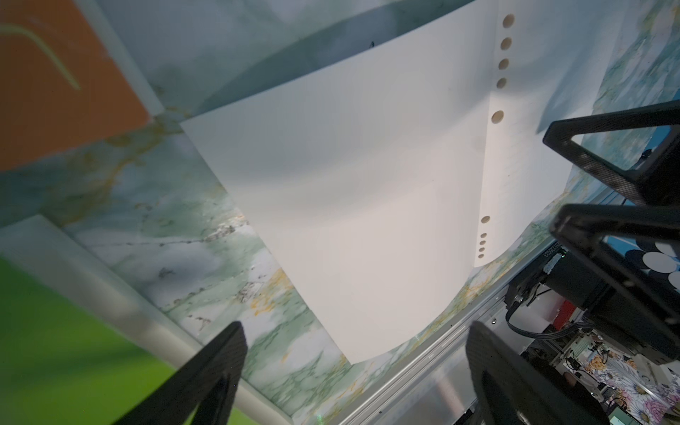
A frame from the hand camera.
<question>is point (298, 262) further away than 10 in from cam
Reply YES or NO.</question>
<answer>NO.</answer>
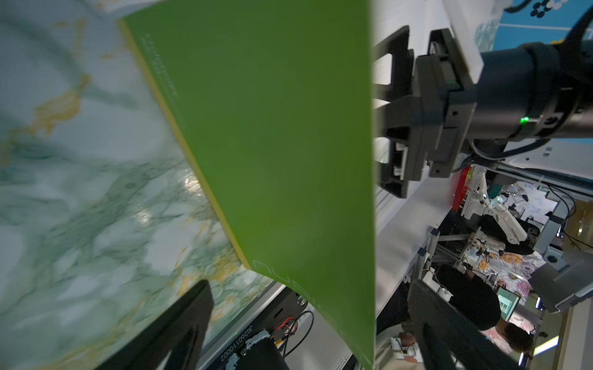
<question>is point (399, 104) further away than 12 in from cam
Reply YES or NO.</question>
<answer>NO.</answer>
